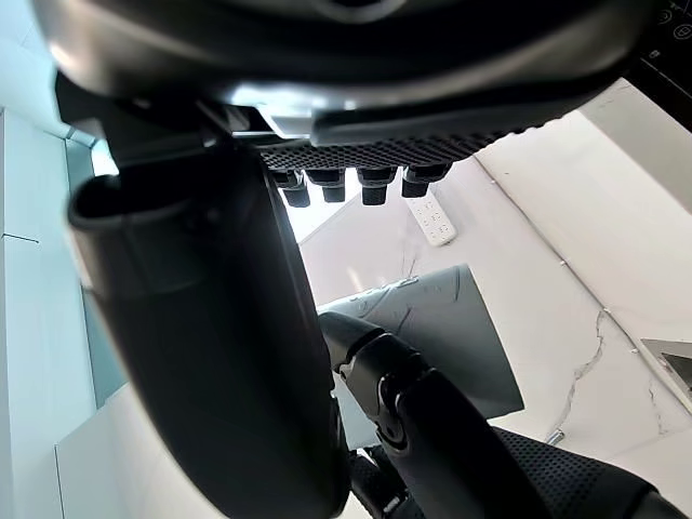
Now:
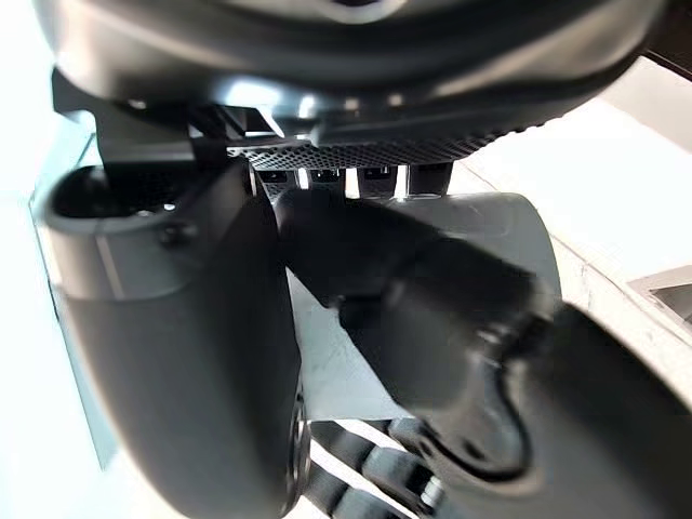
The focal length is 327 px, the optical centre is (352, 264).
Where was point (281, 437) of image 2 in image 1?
on the gripper
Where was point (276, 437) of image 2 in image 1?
on the gripper
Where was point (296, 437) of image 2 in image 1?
on the gripper
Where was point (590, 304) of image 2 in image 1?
[600, 352]
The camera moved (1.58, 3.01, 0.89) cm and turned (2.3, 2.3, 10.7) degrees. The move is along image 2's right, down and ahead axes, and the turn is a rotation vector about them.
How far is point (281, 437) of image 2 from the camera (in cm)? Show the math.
In image 1: it moves with the camera, so can't triangulate
Estimated depth ≈ 6.4 cm
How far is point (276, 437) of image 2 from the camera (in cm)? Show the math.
In image 1: it moves with the camera, so can't triangulate
Estimated depth ≈ 6.3 cm
